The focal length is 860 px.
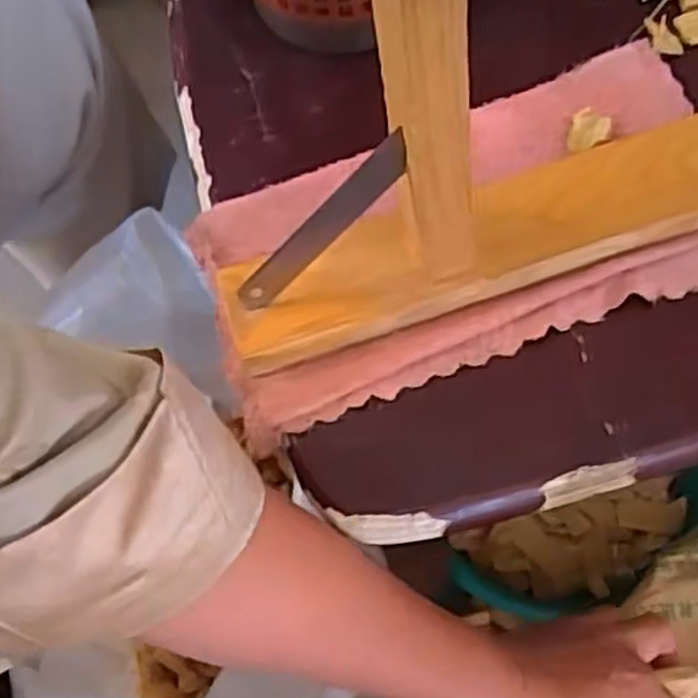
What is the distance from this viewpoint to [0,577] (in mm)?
266

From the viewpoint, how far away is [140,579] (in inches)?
11.01

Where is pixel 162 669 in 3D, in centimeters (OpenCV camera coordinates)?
(-15.0, 25.7, 67.0)

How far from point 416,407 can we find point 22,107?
30.8 centimetres

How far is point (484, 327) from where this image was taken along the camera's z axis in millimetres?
367

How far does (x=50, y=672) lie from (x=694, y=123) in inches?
19.51

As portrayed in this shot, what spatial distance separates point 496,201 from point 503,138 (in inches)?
2.06

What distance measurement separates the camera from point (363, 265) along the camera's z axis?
37.1cm

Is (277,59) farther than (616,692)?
Yes

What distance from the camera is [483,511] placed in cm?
34.6

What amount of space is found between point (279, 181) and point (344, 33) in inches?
3.42

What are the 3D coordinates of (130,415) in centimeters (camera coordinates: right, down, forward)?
(-6.9, 2.2, 27.5)

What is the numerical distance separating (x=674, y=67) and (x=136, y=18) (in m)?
0.828

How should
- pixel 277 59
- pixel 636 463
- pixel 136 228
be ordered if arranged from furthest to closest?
1. pixel 136 228
2. pixel 277 59
3. pixel 636 463

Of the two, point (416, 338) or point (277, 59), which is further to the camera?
point (277, 59)

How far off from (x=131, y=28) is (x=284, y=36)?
0.709m

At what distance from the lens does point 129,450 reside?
26.9 cm

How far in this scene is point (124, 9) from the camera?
3.629 ft

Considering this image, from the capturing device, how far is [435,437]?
1.153 ft

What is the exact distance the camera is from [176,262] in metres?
0.558

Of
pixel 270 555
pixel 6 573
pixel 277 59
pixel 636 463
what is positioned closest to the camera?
pixel 6 573

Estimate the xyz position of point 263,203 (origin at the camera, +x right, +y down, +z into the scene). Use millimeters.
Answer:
(-39, -65, 412)

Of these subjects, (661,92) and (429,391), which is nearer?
(429,391)
